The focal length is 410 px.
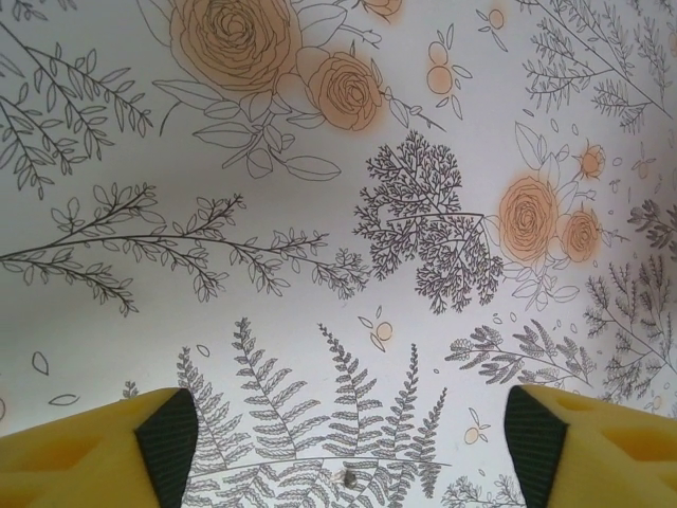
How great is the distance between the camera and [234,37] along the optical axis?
12.8 cm

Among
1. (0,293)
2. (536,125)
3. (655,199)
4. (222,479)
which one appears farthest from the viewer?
(655,199)

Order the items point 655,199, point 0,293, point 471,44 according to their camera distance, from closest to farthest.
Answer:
1. point 0,293
2. point 471,44
3. point 655,199

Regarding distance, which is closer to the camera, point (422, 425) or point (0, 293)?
point (0, 293)

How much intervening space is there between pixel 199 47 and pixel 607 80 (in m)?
0.204

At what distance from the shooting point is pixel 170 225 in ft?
0.406

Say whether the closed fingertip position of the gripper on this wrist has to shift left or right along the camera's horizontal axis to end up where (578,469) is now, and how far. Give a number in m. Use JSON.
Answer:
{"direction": "right", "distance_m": 0.037}

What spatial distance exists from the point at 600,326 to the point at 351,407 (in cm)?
15.7

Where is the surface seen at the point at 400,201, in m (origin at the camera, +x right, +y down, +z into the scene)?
(0.023, -0.021, 0.161)

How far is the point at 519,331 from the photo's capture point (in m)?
0.197

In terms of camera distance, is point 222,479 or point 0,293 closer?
point 0,293

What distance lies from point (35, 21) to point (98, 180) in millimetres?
42

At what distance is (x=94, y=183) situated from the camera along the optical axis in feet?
0.374

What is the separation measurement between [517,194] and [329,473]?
5.68 inches

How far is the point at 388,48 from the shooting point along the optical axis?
0.500ft

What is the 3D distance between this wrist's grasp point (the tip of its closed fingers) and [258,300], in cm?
5.7

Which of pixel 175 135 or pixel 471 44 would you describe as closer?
pixel 175 135

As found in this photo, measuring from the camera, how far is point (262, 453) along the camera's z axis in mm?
143

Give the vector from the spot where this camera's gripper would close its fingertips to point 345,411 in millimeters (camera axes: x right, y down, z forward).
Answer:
(-1, 25, 63)

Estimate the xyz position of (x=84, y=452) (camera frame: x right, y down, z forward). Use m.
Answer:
(-0.046, 0.035, 0.072)

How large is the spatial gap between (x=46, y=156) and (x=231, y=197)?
5.0 cm

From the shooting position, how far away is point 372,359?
6.32 inches

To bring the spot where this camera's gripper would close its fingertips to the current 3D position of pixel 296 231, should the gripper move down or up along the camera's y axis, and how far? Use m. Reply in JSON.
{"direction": "up", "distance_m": 0.042}

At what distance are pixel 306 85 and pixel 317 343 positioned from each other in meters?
0.090

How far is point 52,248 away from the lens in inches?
4.36

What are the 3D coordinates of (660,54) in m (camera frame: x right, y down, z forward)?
(0.181, -0.114, 0.232)

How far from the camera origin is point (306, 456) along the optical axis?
15.1 centimetres
